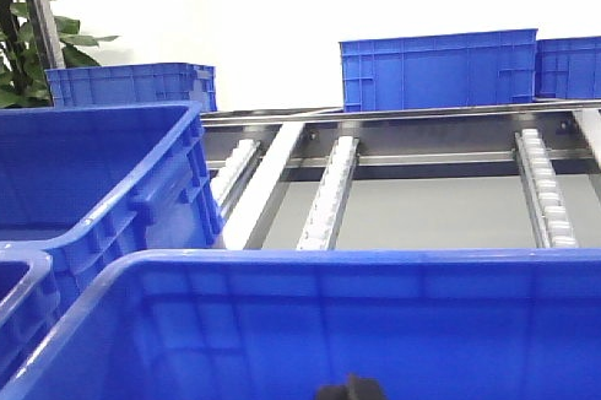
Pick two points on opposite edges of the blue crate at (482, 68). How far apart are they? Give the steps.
Actual size ≈ 37.9 cm
Opposite edges: (344, 77), (534, 65)
Apparent size = √((534 - 344)² + (77 - 65)²) = 190 px
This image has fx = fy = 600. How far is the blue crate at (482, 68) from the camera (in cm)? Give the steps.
Distance from the camera = focal length × actual size / apparent size = 600 × 37.9 / 190 = 119.7 cm
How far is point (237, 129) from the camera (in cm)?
99.1
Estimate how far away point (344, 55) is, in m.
1.230
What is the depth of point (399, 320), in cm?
40.0
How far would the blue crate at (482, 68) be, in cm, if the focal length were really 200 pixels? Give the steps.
Distance from the camera = focal length × actual size / apparent size = 200 × 37.9 / 190 = 39.9 cm
